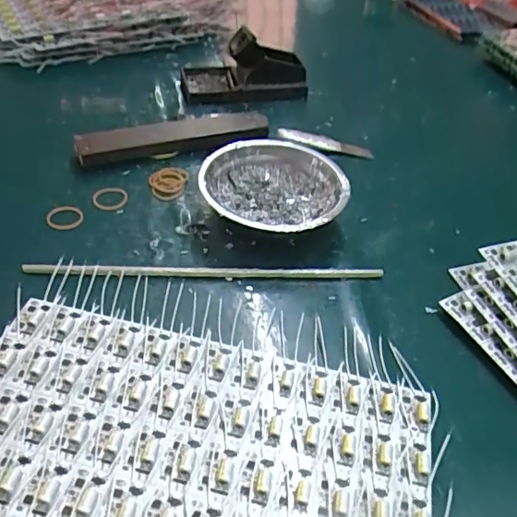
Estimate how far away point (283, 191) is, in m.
0.442
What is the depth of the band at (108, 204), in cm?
47.7
